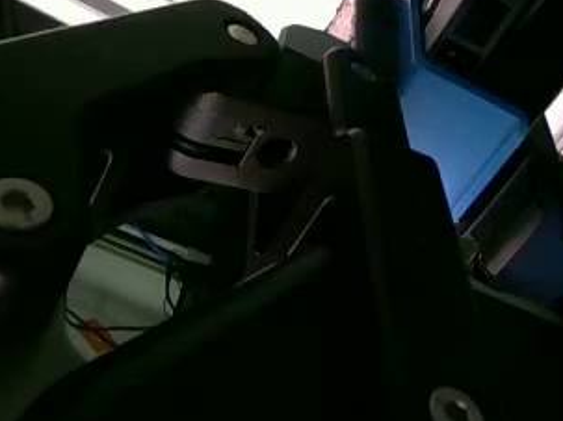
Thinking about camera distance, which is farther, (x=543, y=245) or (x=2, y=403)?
(x=543, y=245)

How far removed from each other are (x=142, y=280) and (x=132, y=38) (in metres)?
1.335

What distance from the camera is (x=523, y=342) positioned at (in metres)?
0.086

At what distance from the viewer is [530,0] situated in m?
0.112

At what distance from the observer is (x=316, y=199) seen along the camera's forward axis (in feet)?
0.323

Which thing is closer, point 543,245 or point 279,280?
point 279,280

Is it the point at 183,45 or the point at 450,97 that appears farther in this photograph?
the point at 450,97

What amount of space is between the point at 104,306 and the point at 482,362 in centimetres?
144.8

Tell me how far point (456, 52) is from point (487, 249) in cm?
3.5

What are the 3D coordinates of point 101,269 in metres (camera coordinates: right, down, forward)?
(-0.321, 0.103, 1.409)

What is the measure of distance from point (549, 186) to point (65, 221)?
79 mm

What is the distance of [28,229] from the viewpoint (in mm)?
71

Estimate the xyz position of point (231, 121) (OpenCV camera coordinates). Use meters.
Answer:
(-0.007, -0.013, 0.105)

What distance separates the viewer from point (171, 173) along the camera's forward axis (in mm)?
107

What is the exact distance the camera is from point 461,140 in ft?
0.415

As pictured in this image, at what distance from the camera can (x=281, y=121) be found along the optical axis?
10.6cm

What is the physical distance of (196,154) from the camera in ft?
0.350

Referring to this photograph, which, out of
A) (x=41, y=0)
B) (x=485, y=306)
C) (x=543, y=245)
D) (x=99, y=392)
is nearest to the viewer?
(x=99, y=392)

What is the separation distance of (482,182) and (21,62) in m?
0.080

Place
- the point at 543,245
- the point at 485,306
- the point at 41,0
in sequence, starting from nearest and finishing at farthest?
the point at 485,306
the point at 543,245
the point at 41,0

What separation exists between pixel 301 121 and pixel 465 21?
0.114ft

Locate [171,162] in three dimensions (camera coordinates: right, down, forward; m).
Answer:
(-0.015, -0.007, 0.106)

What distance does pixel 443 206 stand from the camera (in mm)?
89
